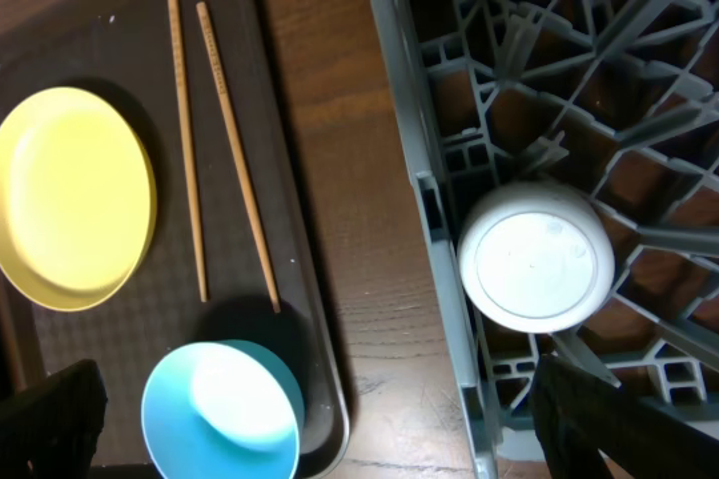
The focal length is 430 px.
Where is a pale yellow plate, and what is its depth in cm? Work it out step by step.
Location: (68, 188)
Opposite edges: (68, 88), (68, 310)
Apparent size = 310 − 88 = 222 px
Actual size ≈ 18.4 cm
Distance from the camera = focal length × actual size ÷ apparent size = 430 × 18.4 ÷ 222 = 35.6 cm
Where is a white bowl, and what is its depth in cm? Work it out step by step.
Location: (535, 257)
Opposite edges: (535, 184), (535, 331)
Apparent size = 331 − 184 = 147 px
Actual size ≈ 6.1 cm
Distance from the camera = focal length × actual size ÷ apparent size = 430 × 6.1 ÷ 147 = 17.8 cm
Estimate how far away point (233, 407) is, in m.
0.34
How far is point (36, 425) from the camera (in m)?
0.07
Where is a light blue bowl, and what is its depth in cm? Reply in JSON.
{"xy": [223, 403], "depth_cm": 33.8}
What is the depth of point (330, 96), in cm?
29.9
